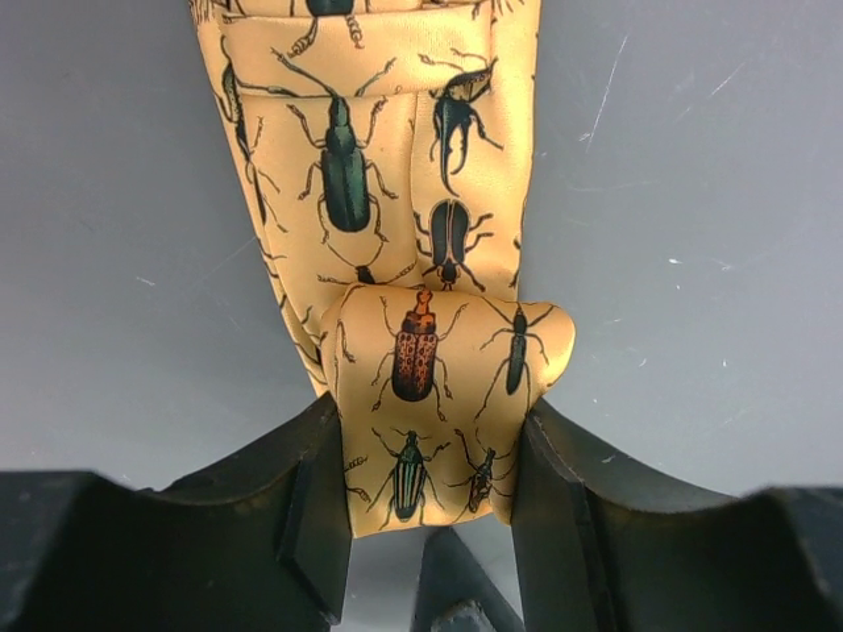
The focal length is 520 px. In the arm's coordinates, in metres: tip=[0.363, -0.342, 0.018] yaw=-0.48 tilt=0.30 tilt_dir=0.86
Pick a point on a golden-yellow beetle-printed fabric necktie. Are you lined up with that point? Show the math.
Golden-yellow beetle-printed fabric necktie: pixel (378, 115)
Where the gripper would land: (431, 383)
Error right in the image: about -0.009 m
Error up in the image: about 0.079 m
Image right, in the arm's axes = (cos(yaw), sin(yaw)) = (cos(-0.48), sin(-0.48)) = (0.887, -0.462)
Image up, in the arm's axes = (-sin(yaw), cos(yaw)) = (0.462, 0.887)
Move = error right * image right + error up * image up = -0.009 * (0.887, -0.462) + 0.079 * (0.462, 0.887) = (0.029, 0.074) m
New position = tip + move = (0.363, -0.342) + (0.029, 0.074) = (0.392, -0.268) m
Length of the move = sqrt(0.029^2 + 0.074^2) = 0.079 m
Lined up (within 0.02 m)? 0.079 >= 0.02, so no
